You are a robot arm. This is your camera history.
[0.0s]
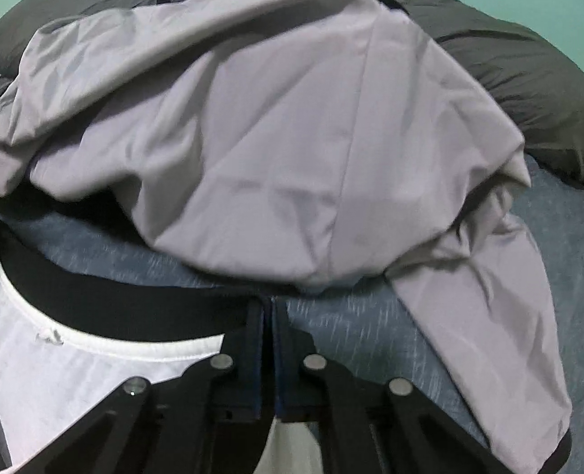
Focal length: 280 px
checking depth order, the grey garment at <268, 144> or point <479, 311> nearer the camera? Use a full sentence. Comparing the grey garment at <268, 144> and point <479, 311>, the smaller distance from the camera belongs to the grey garment at <268, 144>.
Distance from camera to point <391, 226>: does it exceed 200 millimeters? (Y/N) N
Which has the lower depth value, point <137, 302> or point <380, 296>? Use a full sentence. Of point <137, 302> and point <380, 296>, the shallower in depth is point <137, 302>.
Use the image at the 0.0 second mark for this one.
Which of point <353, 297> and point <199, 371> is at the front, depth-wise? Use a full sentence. Of point <199, 371> and point <353, 297>, the one nearer the lens is point <199, 371>.
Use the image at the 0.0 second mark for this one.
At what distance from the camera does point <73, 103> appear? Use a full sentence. The depth of point <73, 103> is 110 millimeters.
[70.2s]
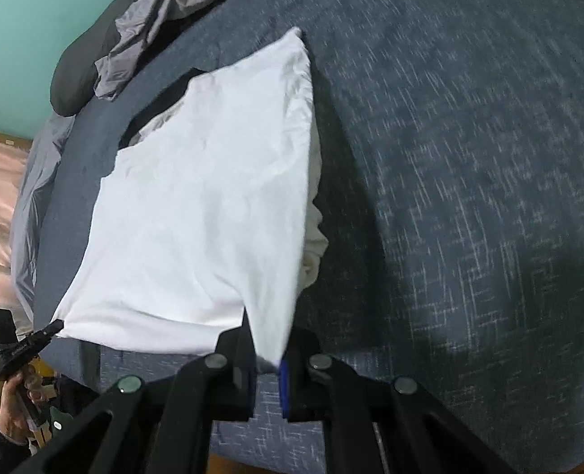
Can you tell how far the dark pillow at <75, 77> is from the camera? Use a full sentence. The dark pillow at <75, 77> is at a depth of 768 millimeters.
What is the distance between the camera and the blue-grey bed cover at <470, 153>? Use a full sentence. The distance between the lens and the blue-grey bed cover at <470, 153> is 152 millimeters.
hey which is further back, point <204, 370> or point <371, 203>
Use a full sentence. Between point <371, 203> and point <204, 370>, the one that lies farther from the camera is point <371, 203>.
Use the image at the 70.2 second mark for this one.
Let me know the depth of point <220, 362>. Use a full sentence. The distance from the camera to point <220, 362> is 77 millimeters.
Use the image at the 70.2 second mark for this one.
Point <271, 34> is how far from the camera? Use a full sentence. From the lens, point <271, 34> is about 305 millimeters away.
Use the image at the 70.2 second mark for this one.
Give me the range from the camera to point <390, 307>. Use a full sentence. The range from the camera to point <390, 307> is 160 millimeters.
